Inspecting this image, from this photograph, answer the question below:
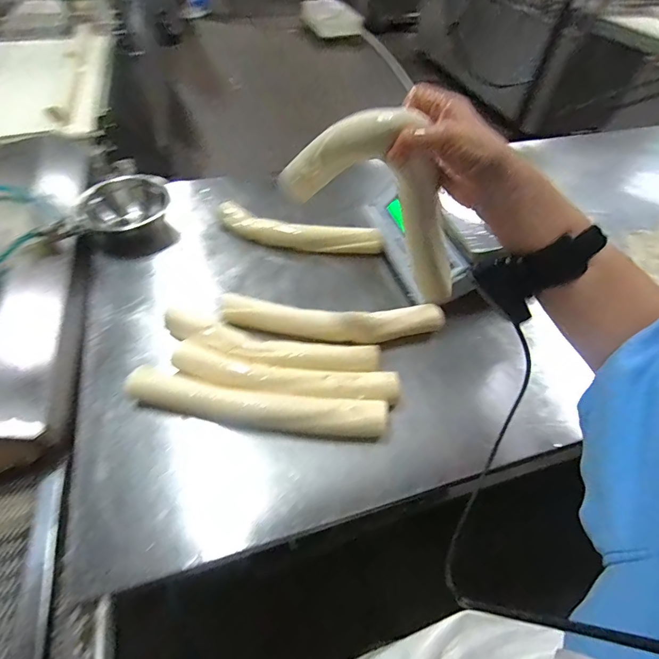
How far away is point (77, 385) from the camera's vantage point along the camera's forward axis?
55.7cm

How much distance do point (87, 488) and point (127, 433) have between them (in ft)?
0.246

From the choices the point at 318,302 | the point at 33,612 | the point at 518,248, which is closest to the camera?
the point at 518,248

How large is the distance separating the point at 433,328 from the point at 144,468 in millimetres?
454

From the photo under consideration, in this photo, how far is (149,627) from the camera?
713 mm

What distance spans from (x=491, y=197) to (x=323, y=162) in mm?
174

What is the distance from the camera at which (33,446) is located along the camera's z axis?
47.0 cm

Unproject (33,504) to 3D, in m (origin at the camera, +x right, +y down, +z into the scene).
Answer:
(-0.358, 0.212, 0.469)

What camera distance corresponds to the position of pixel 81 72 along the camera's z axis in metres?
1.201

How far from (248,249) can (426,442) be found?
1.568ft

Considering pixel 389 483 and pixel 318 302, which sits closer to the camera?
pixel 389 483

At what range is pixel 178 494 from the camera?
1.563 ft

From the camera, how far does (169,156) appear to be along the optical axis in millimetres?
1816

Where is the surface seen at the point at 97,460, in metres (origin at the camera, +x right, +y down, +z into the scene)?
(-0.296, 0.167, 0.495)

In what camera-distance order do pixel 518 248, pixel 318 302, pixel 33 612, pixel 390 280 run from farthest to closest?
pixel 390 280
pixel 318 302
pixel 33 612
pixel 518 248

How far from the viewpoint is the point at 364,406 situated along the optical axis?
20.43 inches

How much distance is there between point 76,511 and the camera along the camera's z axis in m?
0.460

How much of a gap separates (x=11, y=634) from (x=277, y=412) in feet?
1.140

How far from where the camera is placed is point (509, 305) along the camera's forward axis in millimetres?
363

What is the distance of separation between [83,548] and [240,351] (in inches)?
11.43

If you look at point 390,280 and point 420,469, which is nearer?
point 420,469

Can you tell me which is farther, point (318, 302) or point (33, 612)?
point (318, 302)

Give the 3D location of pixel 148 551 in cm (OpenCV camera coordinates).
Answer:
(-20.5, 25.1, 43.8)
